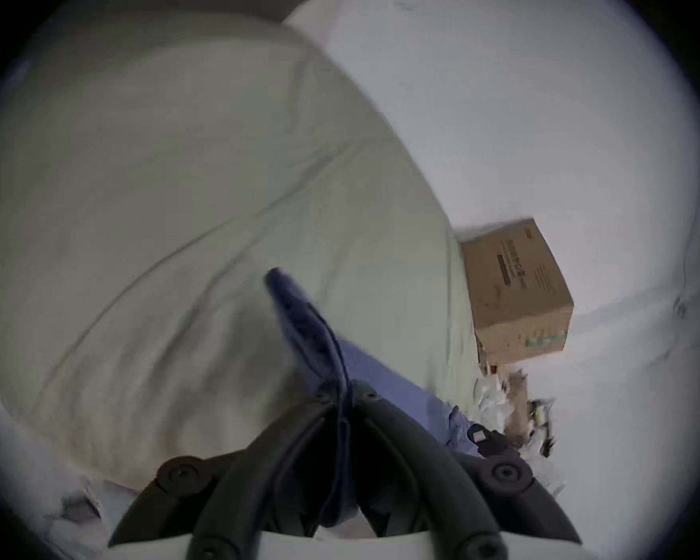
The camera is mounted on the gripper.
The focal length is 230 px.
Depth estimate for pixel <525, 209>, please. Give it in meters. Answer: 0.980 m
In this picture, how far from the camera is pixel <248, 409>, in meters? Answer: 0.152 m
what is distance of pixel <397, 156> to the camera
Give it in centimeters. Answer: 77.3 cm
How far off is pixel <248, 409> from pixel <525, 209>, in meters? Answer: 1.443 m
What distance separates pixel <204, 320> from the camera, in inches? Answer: 5.9 in
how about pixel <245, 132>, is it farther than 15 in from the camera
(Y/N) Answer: N
